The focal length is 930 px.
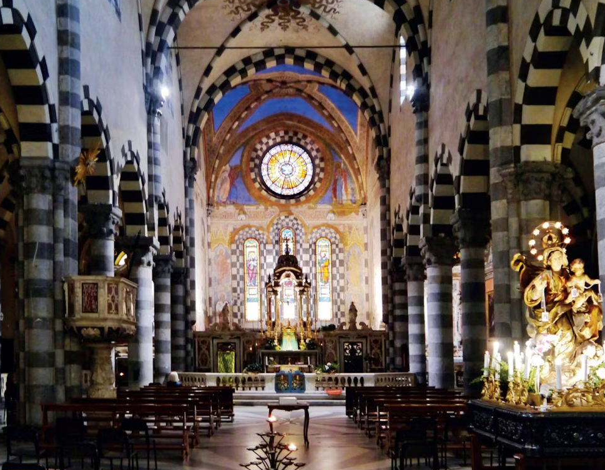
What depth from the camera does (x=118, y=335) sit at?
16698mm

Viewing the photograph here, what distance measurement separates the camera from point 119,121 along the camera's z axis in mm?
21780

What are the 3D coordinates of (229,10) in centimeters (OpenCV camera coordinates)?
(-247, -761, 3118)

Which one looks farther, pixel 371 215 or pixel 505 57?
pixel 371 215

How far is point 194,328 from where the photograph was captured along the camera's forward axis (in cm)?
3882

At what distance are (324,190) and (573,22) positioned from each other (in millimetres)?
31386

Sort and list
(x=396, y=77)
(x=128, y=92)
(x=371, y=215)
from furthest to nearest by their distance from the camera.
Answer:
(x=371, y=215) > (x=396, y=77) > (x=128, y=92)

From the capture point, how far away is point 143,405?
14895mm

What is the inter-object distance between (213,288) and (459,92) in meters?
25.1

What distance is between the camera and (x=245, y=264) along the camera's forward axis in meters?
44.5

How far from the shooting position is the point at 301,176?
45042 mm

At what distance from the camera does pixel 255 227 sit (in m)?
44.7

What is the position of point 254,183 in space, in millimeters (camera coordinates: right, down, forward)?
(-2329, -2480, 44818)

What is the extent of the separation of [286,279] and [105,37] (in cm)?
2130

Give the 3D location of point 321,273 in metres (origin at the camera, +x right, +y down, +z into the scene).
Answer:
(0.90, 1.86, 44.50)

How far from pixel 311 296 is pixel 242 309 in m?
3.35

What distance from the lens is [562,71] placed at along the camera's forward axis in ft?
53.6

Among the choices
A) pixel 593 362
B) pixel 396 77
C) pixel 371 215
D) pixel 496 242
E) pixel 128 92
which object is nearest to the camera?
pixel 593 362

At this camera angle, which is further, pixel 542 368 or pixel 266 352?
pixel 266 352

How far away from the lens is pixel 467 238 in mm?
20732

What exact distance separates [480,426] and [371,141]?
31.4 m

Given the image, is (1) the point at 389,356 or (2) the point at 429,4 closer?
(2) the point at 429,4

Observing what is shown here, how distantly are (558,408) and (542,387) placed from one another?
12.3 inches
